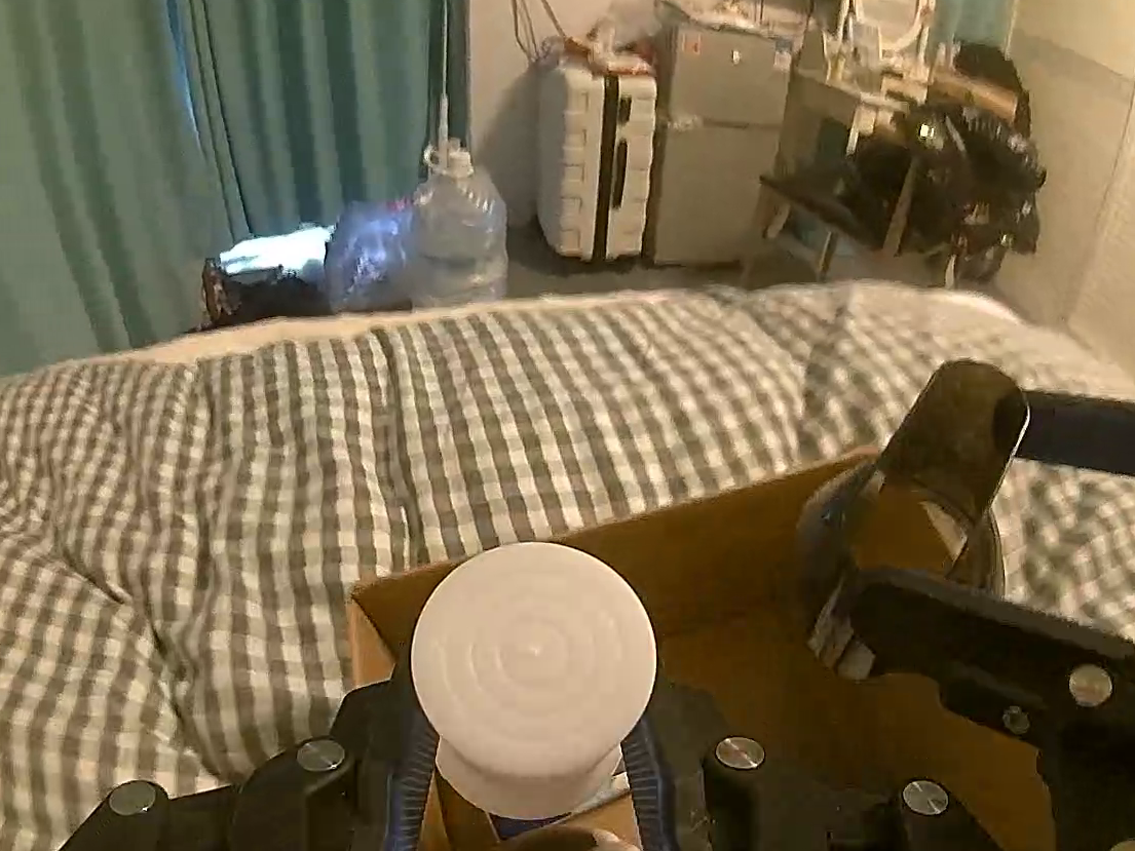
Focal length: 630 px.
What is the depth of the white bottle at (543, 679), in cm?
9.4
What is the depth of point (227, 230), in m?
1.93
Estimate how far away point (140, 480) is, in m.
0.36
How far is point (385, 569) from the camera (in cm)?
31.5
